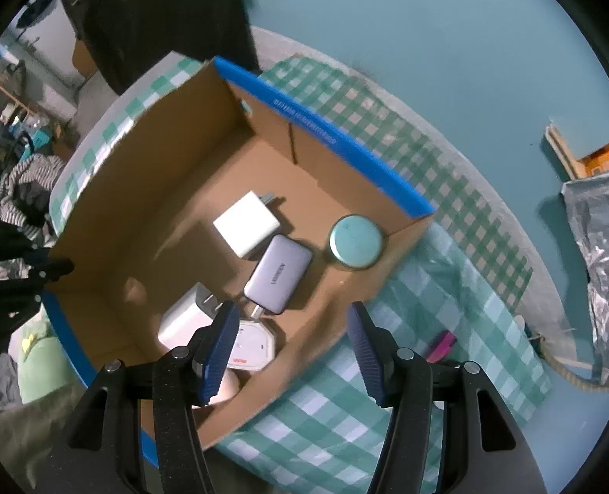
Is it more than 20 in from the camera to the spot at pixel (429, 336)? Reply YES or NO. NO
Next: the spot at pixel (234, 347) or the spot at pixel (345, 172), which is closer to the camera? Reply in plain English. From the camera's viewpoint, the closer of the spot at pixel (234, 347) and the spot at pixel (345, 172) is the spot at pixel (345, 172).
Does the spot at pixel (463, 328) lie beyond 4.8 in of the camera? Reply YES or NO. YES
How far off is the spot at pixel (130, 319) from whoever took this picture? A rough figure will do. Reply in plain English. The depth of the spot at pixel (130, 319) is 9 in.
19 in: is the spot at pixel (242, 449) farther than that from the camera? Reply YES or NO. NO
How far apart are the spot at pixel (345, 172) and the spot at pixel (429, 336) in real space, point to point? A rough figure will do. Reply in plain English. The estimated distance from the spot at pixel (429, 336) to the spot at pixel (345, 172) is 8 in.
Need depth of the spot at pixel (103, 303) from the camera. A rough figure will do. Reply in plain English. The camera sees the spot at pixel (103, 303) at a depth of 9 in.
